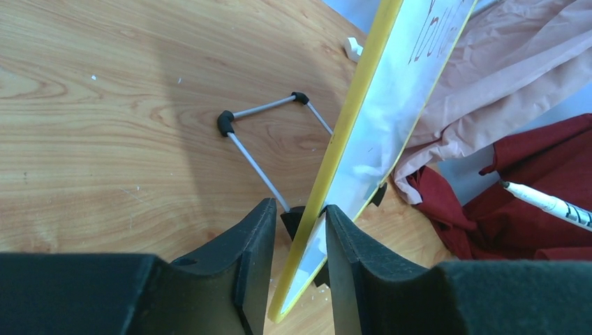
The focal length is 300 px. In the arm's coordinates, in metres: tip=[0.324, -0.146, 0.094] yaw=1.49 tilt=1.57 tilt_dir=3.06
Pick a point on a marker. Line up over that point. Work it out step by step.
Marker: pixel (558, 207)
Spot straight below the gripper: (299, 208)
Error right in the picture ≈ 0.121 m
Error up in the picture ≈ 0.016 m
Picture right, in the arm's axes = (cos(yaw), sin(yaw)) = (cos(1.49), sin(1.49)) = (0.081, 0.997)
Picture up, in the arm's axes = (-sin(yaw), cos(yaw)) = (-0.997, 0.081)
Move = error right * picture right + error up * picture up = 0.121 * (0.081, 0.997) + 0.016 * (-0.997, 0.081) = (-0.006, 0.122) m
New position = tip + move = (0.324, -0.146) + (-0.006, 0.122) = (0.318, -0.024) m
Distance to move = sqrt((-0.006)^2 + 0.122^2) = 0.122 m
Already lined up (within 0.02 m)? 0.122 >= 0.02, so no
